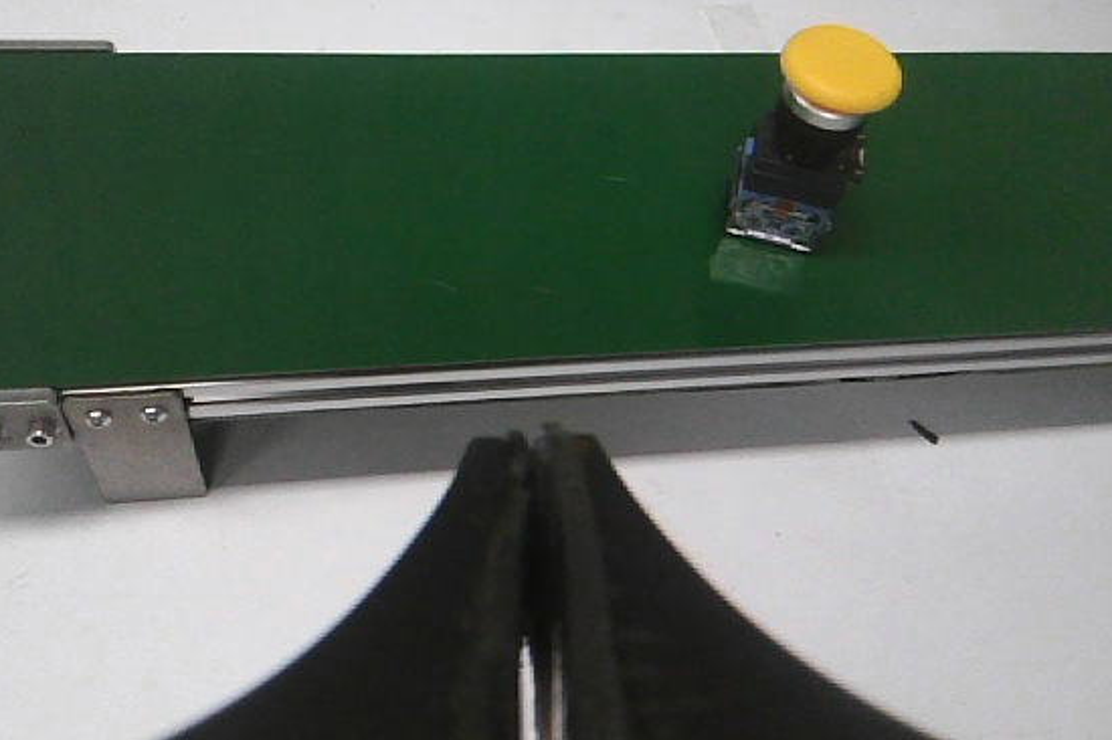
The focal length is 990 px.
1. is the yellow button at <838, 67> over 2.3 cm wide
Return a boolean.
true
